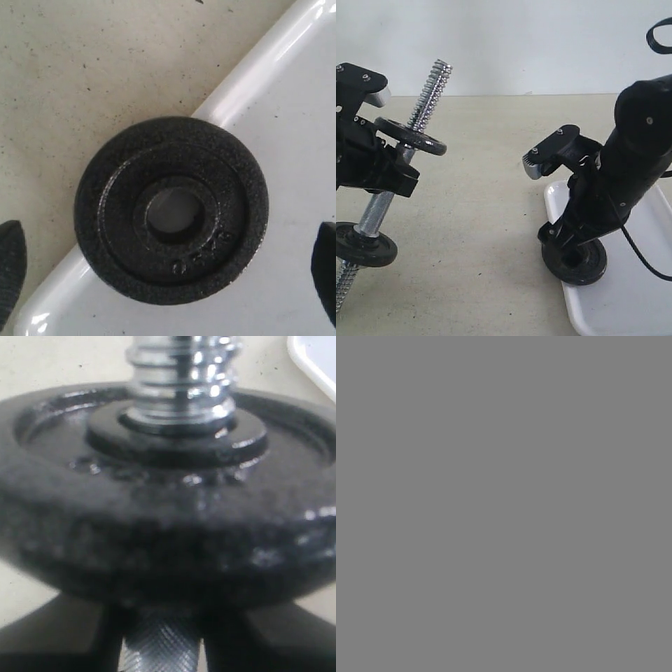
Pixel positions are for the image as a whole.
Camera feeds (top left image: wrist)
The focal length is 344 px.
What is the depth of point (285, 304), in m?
0.19
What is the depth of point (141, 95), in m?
0.18
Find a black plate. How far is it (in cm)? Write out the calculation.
Pixel: (171, 211)
Edge pixels: (75, 210), (267, 210)
Span in the image = 267 - 75 = 192 px
Real span ~ 8.8 cm
Distance = focal length * real span / span in the image = 344 * 8.8 / 192 = 15.8 cm
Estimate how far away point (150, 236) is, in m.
0.16
